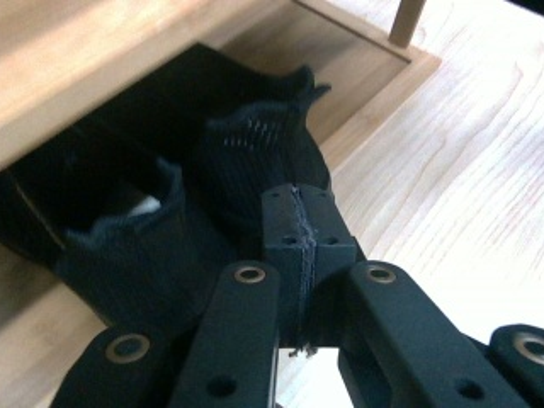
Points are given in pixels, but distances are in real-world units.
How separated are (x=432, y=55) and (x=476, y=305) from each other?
243 millimetres

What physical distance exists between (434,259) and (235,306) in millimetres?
242

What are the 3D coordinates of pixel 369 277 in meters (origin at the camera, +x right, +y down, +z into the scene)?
(0.018, 0.014, 0.070)

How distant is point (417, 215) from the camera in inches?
11.25

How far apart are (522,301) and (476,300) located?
3.1 centimetres

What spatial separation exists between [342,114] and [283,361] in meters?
0.210

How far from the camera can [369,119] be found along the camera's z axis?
1.078ft

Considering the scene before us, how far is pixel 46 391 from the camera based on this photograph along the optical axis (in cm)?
21.3

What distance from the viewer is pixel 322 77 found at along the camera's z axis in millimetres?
353

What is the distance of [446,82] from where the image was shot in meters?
0.358

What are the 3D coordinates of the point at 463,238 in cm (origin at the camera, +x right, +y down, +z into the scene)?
(14.1, 2.6, 27.7)

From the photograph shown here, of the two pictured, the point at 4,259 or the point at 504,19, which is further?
the point at 504,19

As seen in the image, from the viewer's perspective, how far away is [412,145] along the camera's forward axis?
0.319 meters

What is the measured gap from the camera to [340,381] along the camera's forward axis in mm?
227

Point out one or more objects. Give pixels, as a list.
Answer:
- black collar (128, 221)

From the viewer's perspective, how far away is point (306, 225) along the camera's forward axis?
0.085 meters

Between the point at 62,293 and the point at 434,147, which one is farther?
the point at 434,147

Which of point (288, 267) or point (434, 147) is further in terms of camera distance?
point (434, 147)
